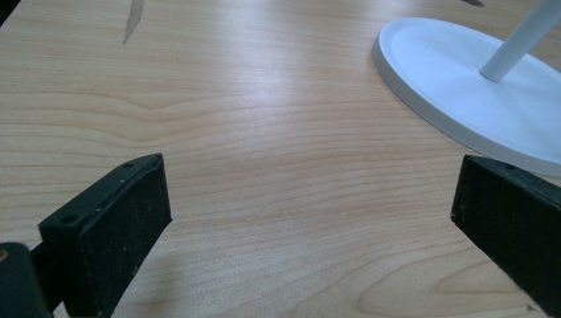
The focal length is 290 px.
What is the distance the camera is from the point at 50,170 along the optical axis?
124 millimetres

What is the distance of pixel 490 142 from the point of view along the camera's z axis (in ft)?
0.615

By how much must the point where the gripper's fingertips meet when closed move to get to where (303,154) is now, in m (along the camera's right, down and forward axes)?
(0.003, -0.005, 0.048)

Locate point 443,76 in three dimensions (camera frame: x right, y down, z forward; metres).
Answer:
(0.135, -0.069, 0.236)

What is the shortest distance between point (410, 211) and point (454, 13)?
1.219ft

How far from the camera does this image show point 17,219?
0.108m

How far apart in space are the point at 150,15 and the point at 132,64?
0.069 meters

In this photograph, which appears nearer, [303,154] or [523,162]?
[303,154]

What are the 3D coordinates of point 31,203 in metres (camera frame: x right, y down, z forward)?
(-0.099, 0.018, 0.113)

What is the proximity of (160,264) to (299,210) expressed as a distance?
6.3cm

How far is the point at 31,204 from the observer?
113 millimetres

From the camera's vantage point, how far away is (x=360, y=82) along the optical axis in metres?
0.221

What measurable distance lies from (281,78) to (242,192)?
10.0 centimetres

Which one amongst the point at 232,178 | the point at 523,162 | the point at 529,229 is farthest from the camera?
the point at 523,162

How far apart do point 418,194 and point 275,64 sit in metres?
0.133

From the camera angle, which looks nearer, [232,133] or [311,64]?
[232,133]

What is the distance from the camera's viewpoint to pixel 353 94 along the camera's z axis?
20.9 cm

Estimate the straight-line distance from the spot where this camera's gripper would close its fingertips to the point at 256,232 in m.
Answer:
0.038

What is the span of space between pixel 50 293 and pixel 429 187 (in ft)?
0.553

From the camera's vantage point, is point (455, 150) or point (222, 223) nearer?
point (222, 223)

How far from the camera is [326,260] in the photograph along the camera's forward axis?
122 millimetres

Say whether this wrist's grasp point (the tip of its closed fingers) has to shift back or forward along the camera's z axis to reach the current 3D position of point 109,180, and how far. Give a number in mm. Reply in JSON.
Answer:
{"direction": "back", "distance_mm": 41}

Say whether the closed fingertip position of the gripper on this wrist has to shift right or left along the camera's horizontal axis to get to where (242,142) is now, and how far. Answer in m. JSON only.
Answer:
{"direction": "left", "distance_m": 0.030}

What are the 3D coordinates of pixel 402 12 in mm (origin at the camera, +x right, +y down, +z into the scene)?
(149, -179, 348)

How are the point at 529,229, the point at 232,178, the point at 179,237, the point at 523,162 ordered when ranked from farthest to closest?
the point at 523,162, the point at 232,178, the point at 179,237, the point at 529,229

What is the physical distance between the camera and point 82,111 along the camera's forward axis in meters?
0.148

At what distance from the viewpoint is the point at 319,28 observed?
270 mm
